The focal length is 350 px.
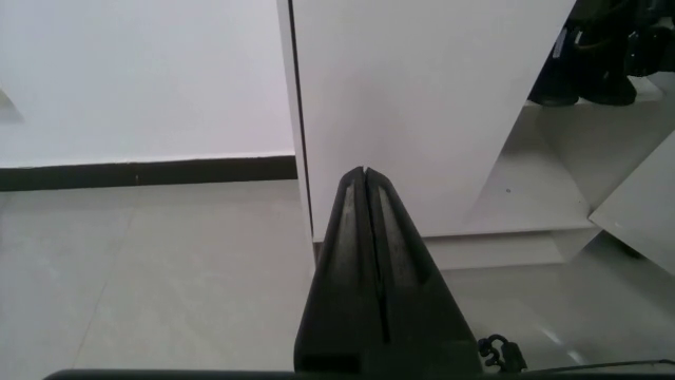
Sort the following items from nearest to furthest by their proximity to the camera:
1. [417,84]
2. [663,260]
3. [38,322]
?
[417,84] < [663,260] < [38,322]

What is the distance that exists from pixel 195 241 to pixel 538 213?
59.8 cm

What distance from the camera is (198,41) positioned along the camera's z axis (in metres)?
0.523

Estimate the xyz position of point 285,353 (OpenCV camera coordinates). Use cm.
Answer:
(-7.9, 24.9, 53.4)

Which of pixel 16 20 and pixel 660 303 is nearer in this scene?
pixel 16 20

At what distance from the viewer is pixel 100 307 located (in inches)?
22.67

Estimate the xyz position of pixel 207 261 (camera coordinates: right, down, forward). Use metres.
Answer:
(-0.235, 0.123, 0.626)

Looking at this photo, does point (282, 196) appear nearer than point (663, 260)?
No

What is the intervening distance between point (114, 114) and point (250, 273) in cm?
37.3

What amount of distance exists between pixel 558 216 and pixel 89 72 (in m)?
0.779

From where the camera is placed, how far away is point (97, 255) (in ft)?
2.067

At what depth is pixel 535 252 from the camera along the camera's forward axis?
0.639 metres

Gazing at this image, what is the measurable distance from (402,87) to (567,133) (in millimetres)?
420

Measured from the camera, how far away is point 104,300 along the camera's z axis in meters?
0.583

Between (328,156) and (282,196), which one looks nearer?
(328,156)

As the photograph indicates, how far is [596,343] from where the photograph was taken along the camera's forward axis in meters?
0.554

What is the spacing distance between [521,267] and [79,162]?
878 mm

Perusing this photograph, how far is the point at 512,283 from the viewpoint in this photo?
2.015 feet

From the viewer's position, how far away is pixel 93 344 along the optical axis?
541mm

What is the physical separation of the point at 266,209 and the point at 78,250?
0.354 meters

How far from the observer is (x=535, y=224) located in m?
0.523

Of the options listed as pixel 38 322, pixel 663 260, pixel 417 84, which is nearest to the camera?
pixel 417 84

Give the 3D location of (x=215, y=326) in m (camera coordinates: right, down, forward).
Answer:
(-0.196, 0.217, 0.558)
